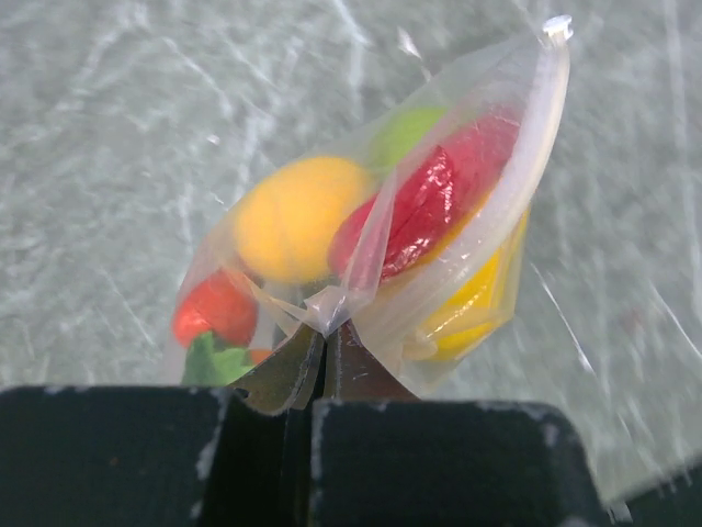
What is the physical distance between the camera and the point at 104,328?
1.196 ft

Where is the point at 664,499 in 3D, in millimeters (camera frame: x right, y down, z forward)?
(262, 194, 354)

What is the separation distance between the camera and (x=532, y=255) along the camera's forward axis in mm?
352

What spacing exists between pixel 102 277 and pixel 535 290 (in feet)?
1.195

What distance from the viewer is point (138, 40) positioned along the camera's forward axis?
1.163 feet

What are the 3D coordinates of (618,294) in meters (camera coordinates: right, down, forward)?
(0.221, 0.023, 0.351)

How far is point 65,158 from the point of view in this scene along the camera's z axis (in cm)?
36.0

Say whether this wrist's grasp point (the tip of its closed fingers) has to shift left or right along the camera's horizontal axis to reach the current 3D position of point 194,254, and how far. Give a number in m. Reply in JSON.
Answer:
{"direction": "left", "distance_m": 0.122}

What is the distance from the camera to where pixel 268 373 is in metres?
0.087

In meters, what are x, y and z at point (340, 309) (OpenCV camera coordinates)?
(-0.003, 0.014, 0.137)

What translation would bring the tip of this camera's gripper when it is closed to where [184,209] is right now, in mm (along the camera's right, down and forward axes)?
(-132, -65, 209)

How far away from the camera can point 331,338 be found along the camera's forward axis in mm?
113

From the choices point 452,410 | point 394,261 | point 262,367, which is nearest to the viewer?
point 452,410

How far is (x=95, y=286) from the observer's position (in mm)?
363

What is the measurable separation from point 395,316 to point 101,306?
0.311 metres

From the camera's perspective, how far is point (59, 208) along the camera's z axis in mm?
362

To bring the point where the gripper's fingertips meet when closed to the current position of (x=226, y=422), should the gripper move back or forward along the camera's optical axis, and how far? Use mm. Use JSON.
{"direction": "back", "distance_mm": 112}

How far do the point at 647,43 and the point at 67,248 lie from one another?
0.509m

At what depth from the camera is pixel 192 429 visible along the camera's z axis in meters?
0.032

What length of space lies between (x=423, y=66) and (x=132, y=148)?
25.2 cm

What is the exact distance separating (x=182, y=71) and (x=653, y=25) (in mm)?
385

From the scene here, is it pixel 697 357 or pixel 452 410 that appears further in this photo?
pixel 697 357

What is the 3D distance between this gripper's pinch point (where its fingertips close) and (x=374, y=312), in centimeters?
1.5

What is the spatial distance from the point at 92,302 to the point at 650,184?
476 mm

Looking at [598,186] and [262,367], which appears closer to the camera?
[262,367]

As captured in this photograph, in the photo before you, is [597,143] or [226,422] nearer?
[226,422]

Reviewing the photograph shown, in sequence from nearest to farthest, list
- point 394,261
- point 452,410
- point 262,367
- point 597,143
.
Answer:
point 452,410 < point 262,367 < point 394,261 < point 597,143
